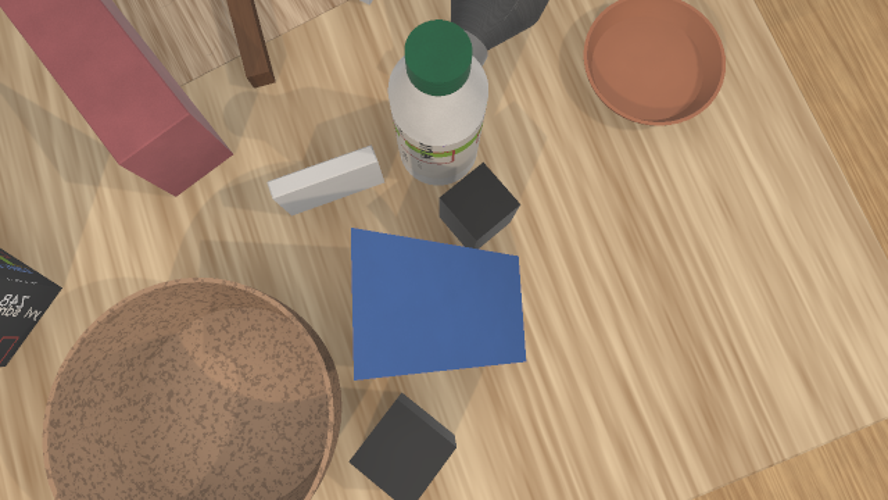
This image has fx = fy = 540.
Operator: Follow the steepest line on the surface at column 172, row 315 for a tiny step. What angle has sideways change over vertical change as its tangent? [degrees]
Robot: 11
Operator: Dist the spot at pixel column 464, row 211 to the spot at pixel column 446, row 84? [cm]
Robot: 8
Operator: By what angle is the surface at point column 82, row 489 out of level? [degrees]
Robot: 87
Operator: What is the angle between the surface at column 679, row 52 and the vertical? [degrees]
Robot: 90
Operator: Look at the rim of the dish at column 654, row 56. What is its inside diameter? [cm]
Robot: 9
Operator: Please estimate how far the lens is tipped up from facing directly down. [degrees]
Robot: 10
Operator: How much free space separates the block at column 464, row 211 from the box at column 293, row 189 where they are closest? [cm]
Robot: 4
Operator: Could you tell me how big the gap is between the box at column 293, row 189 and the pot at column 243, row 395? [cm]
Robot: 5
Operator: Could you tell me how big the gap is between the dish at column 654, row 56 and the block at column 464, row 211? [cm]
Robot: 9
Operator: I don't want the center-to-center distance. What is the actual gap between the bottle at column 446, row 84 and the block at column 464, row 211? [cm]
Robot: 1
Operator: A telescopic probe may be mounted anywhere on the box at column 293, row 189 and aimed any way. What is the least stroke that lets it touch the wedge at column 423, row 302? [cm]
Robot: 5
